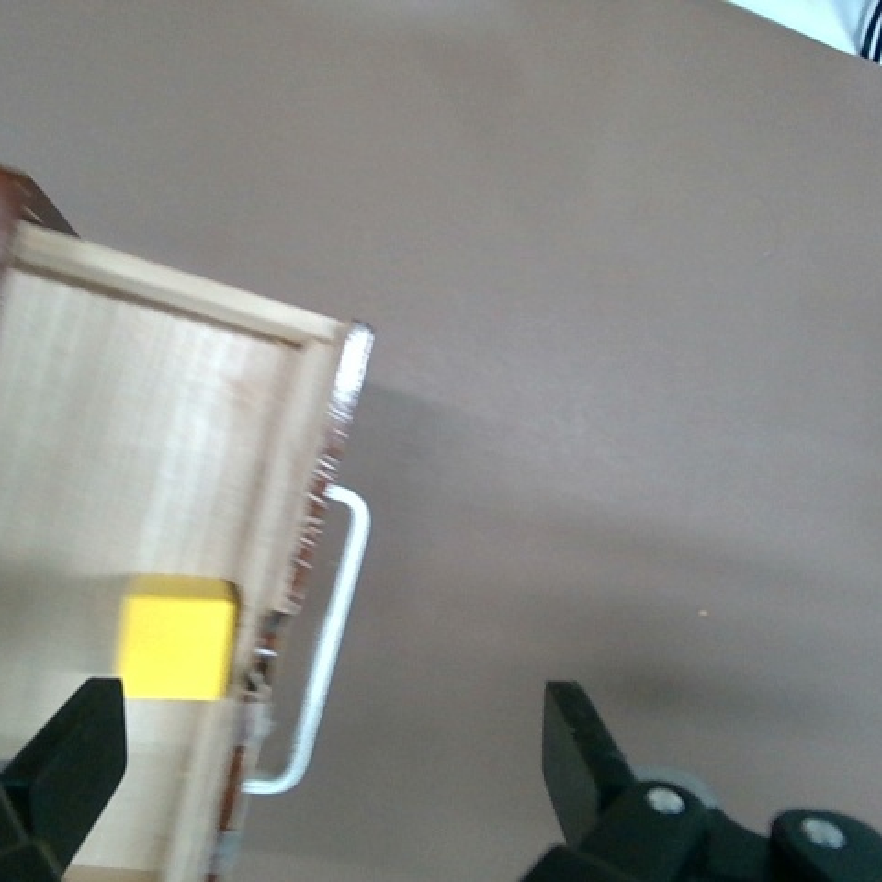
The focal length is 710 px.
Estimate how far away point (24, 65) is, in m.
0.463
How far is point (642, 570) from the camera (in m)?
0.579
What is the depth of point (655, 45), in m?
0.559
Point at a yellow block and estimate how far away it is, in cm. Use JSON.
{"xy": [175, 651], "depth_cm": 33.8}
